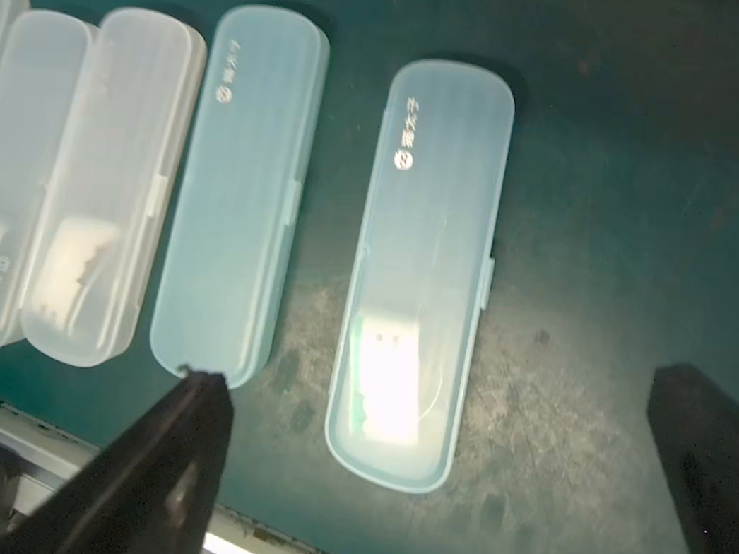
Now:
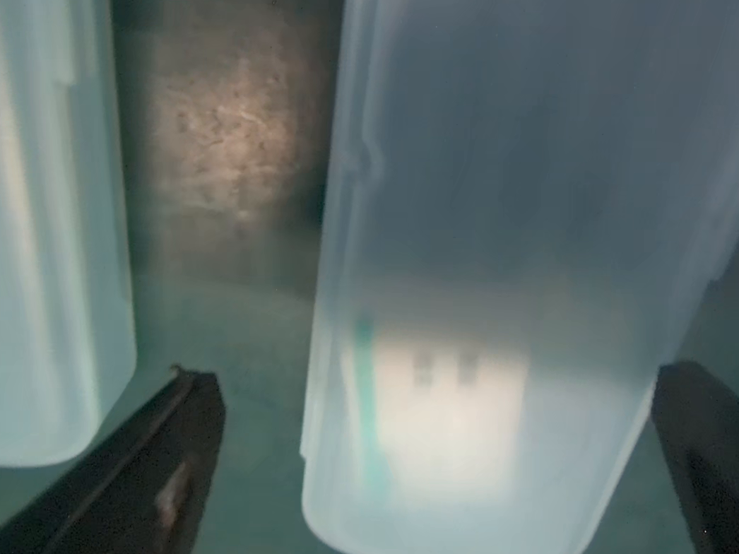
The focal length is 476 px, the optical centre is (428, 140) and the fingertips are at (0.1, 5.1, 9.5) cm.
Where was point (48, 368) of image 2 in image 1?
[251, 323]
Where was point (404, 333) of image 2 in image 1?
[372, 320]
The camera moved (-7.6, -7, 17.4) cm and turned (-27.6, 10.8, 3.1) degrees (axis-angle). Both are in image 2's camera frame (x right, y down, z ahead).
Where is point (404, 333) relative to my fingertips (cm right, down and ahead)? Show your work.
Same point in image 1: (372, 320)
Lens distortion: small, but non-square pixels can throw off triangulation
Depth by eye ≈ 11.2 cm
Right of the camera ≈ -0.6 cm
Down from the camera ≈ 4.2 cm
From the fingertips = (right, down, depth) - fingertips = (-0.6, 4.2, 11.2) - (0.1, 5.1, 9.5) = (-0.7, -0.9, 1.7) cm
Between the fingers? no
